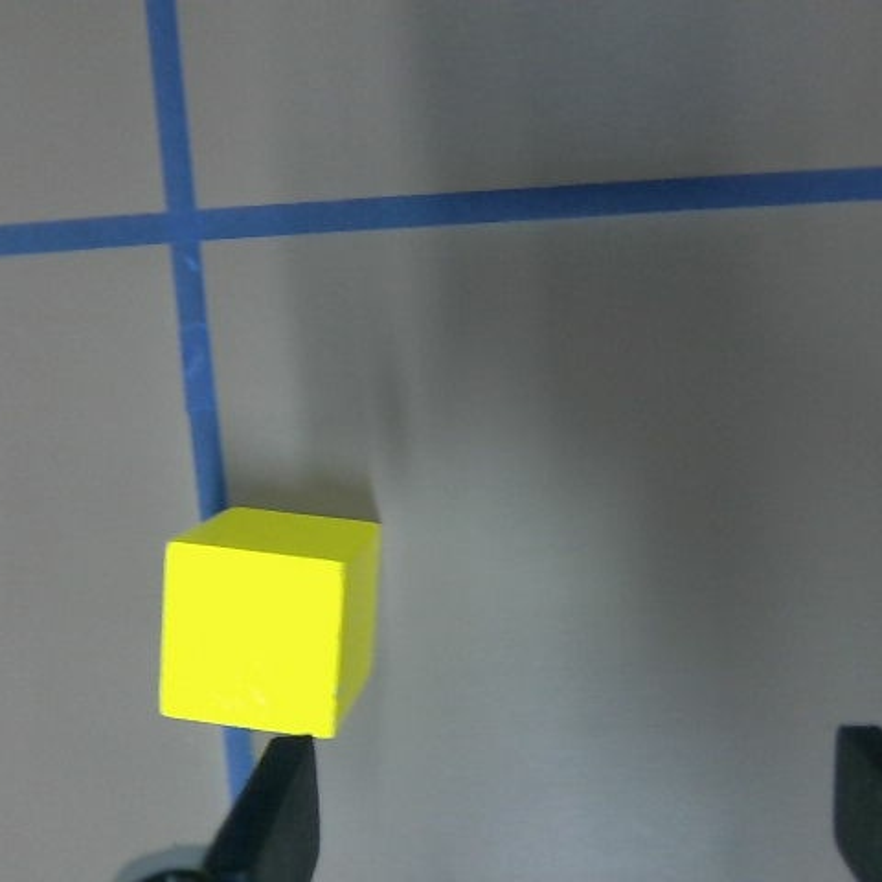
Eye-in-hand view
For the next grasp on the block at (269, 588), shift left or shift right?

To reach the block at (269, 588), the hand has to go left.

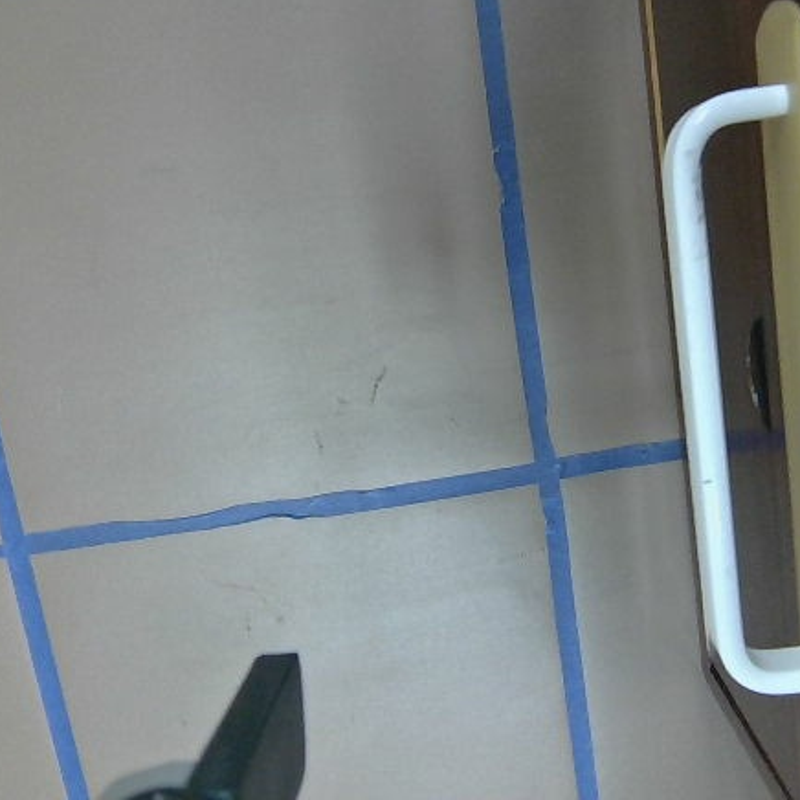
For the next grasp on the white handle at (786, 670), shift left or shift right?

To reach the white handle at (786, 670), the hand has to go right.

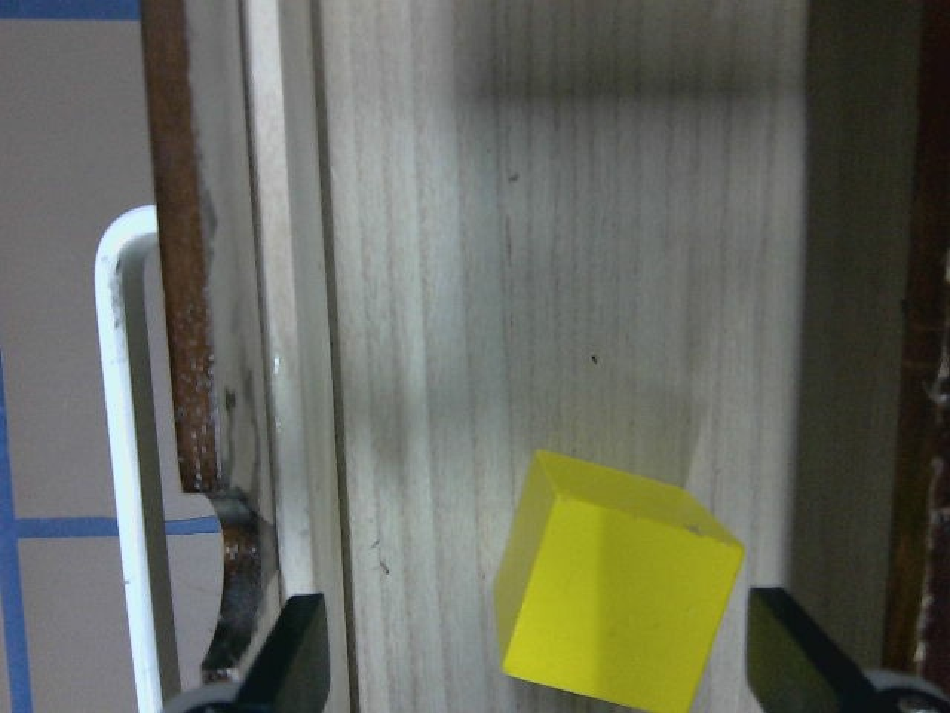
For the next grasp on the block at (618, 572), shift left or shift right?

To reach the block at (618, 572), the hand has to go right.

